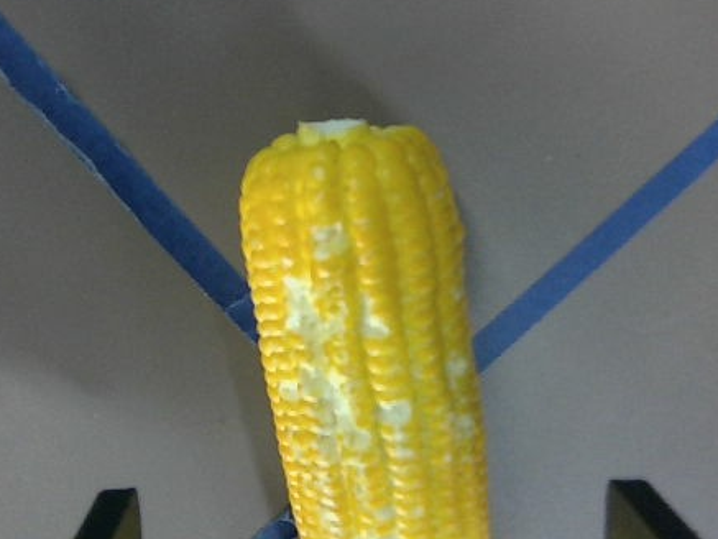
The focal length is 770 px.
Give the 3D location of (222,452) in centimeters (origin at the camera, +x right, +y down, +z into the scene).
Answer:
(-4.0, 5.3, 22.7)

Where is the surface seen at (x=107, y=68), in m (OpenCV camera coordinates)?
(-0.064, -0.052, 0.191)

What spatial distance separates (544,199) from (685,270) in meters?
0.054

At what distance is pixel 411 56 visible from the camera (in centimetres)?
20.9

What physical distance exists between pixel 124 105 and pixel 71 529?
4.84 inches

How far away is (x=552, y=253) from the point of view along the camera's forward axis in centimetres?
23.6

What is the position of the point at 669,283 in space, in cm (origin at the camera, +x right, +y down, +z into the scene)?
(9.7, 0.4, 24.7)

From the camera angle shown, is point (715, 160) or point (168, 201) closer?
point (168, 201)

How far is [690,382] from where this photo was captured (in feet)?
0.849

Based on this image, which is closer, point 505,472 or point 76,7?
point 76,7

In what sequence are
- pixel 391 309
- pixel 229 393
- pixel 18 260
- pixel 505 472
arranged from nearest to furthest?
1. pixel 391 309
2. pixel 18 260
3. pixel 229 393
4. pixel 505 472

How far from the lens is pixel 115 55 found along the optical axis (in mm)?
191

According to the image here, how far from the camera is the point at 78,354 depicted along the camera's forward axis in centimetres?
20.9

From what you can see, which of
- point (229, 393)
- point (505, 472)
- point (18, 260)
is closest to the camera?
point (18, 260)

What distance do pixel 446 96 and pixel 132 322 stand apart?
0.353 ft

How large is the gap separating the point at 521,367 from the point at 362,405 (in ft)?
0.276

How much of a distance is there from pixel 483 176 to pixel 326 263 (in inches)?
2.97

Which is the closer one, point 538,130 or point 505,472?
point 538,130

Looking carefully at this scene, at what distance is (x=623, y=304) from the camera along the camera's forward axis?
246 mm

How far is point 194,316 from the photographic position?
214 millimetres

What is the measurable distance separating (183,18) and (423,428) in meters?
0.118

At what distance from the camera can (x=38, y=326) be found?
204 millimetres

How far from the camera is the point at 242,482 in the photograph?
9.07 inches
